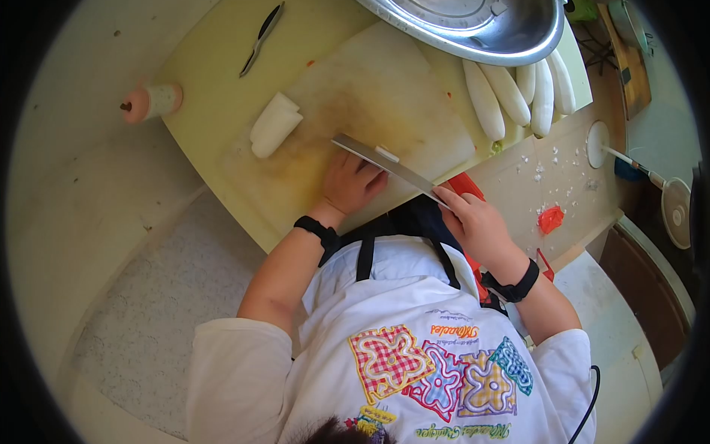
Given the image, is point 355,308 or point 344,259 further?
point 344,259

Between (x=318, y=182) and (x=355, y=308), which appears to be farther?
(x=318, y=182)

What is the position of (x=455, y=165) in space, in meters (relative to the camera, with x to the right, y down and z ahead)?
(0.199, -0.112, 0.419)

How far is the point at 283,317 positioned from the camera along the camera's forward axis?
0.929ft

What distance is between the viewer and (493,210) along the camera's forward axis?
28.7 cm

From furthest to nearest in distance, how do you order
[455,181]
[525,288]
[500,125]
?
[455,181] > [500,125] > [525,288]

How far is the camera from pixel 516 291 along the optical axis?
10.43 inches

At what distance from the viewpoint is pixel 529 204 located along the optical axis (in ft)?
4.432

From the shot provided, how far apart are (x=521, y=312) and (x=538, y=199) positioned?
158.8 centimetres

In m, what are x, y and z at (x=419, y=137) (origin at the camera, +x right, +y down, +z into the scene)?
(0.117, -0.153, 0.385)

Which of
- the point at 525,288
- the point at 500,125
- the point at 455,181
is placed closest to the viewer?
the point at 525,288

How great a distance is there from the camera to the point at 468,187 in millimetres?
887

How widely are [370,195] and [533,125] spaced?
0.389 metres

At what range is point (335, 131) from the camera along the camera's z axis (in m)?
0.382

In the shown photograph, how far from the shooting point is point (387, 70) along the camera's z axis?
1.051 ft

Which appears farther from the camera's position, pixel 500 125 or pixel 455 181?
pixel 455 181

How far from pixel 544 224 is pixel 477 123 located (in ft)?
5.498

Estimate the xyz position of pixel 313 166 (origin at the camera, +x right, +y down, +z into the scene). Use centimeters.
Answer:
(-7.5, -10.1, 41.1)

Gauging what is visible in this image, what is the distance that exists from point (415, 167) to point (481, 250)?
206 millimetres

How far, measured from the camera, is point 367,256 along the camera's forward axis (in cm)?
37.9

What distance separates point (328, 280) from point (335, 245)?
6.9 cm

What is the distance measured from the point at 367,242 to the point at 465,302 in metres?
0.207

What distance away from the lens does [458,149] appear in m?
0.396
